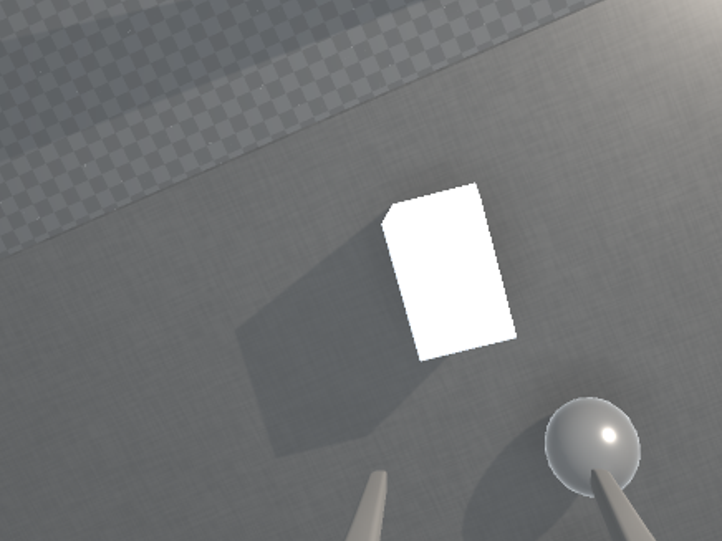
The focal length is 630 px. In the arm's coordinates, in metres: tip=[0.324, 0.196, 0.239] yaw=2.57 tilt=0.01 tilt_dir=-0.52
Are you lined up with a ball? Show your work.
Ball: pixel (592, 444)
Where the gripper would land: (463, 243)
Error right in the picture ≈ 0.086 m
Error up in the picture ≈ -0.142 m
Picture right, in the arm's axes = (cos(yaw), sin(yaw)) = (cos(2.57), sin(2.57)) = (-0.841, 0.541)
Picture up, in the arm's axes = (-sin(yaw), cos(yaw)) = (-0.541, -0.841)
Move = error right × picture right + error up × picture up = 0.086 × (-0.841, 0.541) + (-0.142) × (-0.541, -0.841) = (0.004, 0.166) m
Goal = tip + move = (0.324, 0.196) + (0.004, 0.166) = (0.328, 0.362) m
Length of the move = √(0.004² + 0.166²) = 0.166 m
Lined up (within 0.02 m)? 0.166 ≥ 0.02, so no
